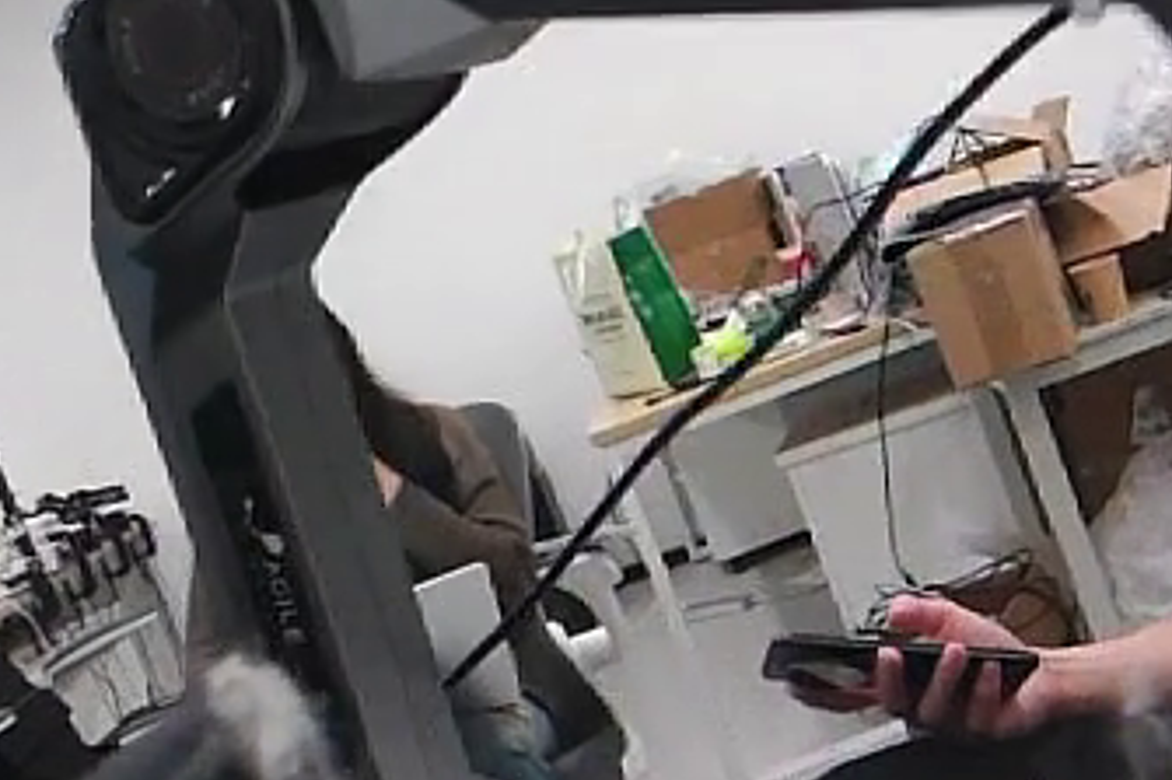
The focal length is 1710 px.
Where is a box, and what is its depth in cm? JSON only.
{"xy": [991, 281], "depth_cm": 226.9}
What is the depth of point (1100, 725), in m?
1.093
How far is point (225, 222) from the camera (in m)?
0.433
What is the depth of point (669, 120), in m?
4.011
